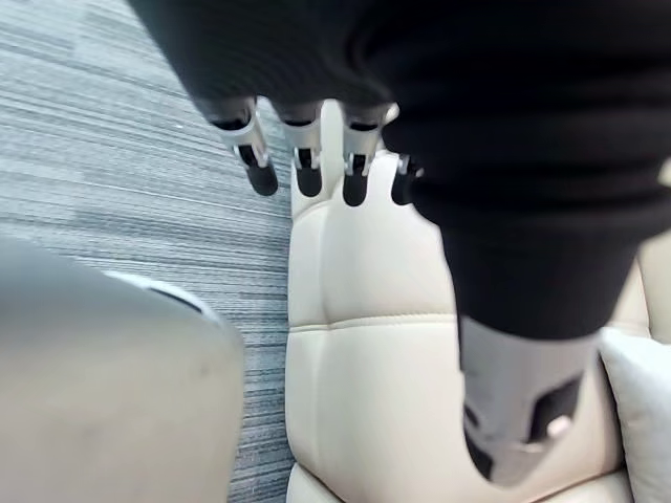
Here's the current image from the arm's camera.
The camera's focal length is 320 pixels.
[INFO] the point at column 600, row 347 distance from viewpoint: 17 in
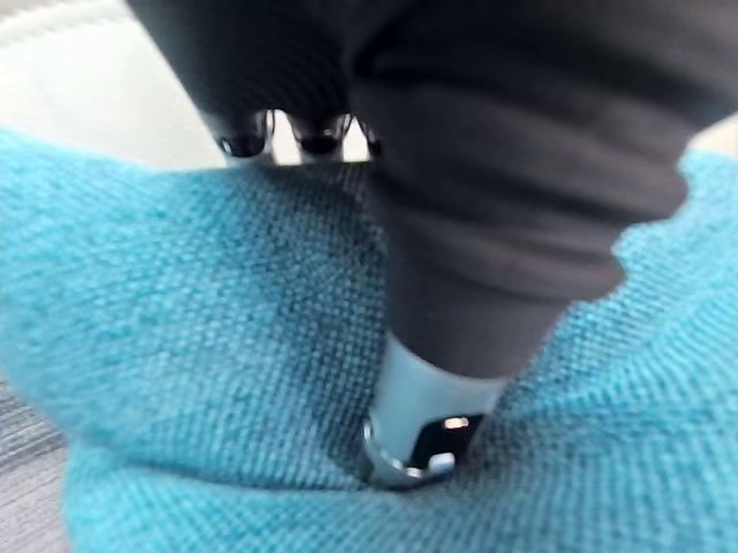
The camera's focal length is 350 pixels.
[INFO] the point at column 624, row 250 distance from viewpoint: 4 in
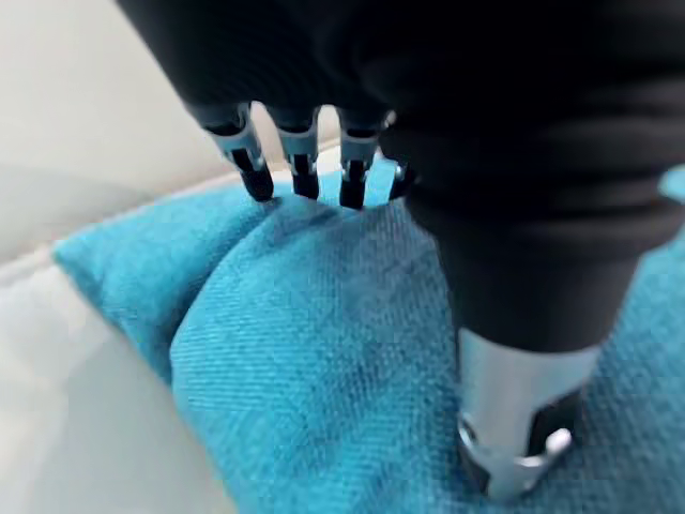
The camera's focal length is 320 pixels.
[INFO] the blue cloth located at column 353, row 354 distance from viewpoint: 4 in
